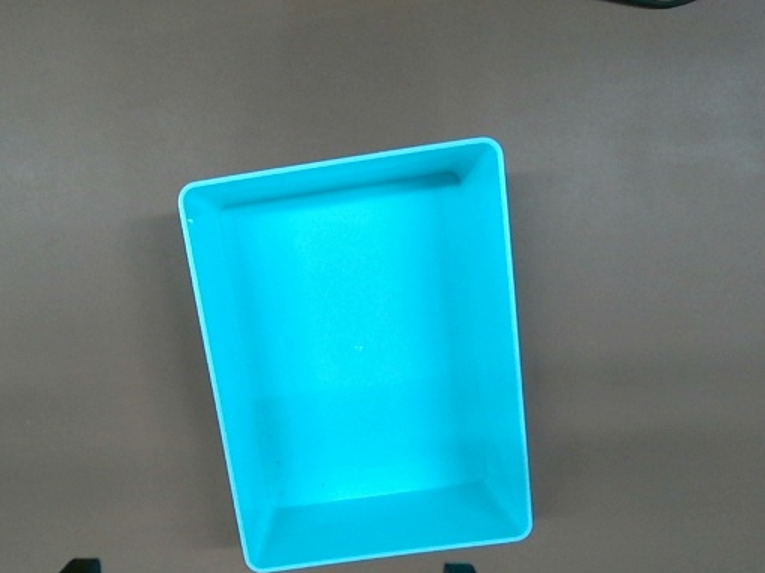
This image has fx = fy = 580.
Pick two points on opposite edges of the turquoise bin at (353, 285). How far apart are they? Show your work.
Real size ≈ 31.6 cm
Edge pixels: (337, 160), (397, 554)
Apparent size = √((397 - 337)² + (554 - 160)²) = 399 px
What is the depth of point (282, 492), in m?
0.580
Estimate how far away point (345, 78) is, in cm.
51.0
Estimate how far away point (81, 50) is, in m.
0.509
